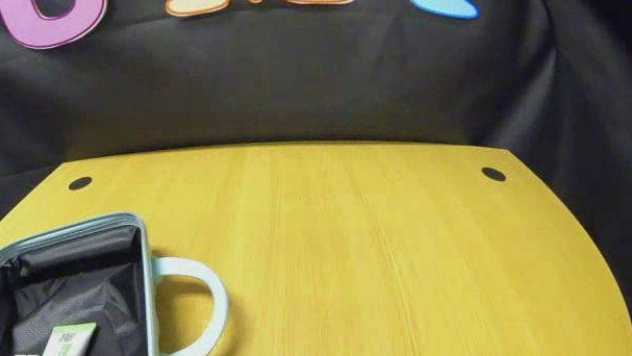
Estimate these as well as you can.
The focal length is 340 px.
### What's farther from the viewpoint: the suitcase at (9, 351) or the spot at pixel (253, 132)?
The spot at pixel (253, 132)

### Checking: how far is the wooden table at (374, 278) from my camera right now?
379 mm

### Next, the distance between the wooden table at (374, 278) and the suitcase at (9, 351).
437 mm

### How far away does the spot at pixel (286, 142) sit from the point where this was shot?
742 mm

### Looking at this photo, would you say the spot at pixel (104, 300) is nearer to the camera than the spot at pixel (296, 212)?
Yep

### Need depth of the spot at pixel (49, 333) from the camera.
233 mm

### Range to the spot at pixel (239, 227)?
461 mm

